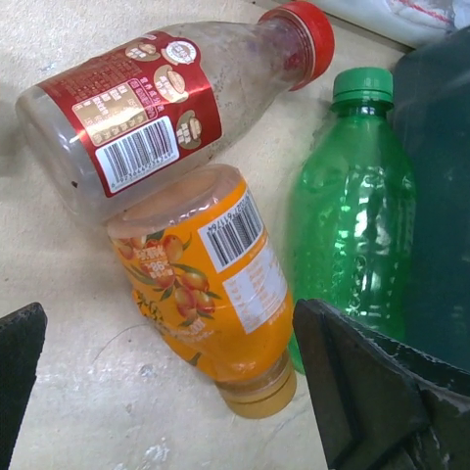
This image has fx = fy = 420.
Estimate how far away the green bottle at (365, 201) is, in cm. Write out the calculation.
Real span ≈ 6.2 cm
Edge pixels: (291, 195), (415, 206)
Span in the image = √((415 - 291)² + (206 - 195)²) = 124 px
Distance = focal length × real span / span in the image = 420 × 6.2 / 124 = 21.0 cm
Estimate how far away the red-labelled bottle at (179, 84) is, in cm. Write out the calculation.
Real span ≈ 5.4 cm
Edge pixels: (151, 31), (216, 154)
Span in the image = √((216 - 151)² + (154 - 31)²) = 139 px
Distance = focal length × real span / span in the image = 420 × 5.4 / 139 = 16.3 cm
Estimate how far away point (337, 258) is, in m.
0.208
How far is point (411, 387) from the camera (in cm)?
7.6
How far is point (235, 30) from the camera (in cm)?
17.9
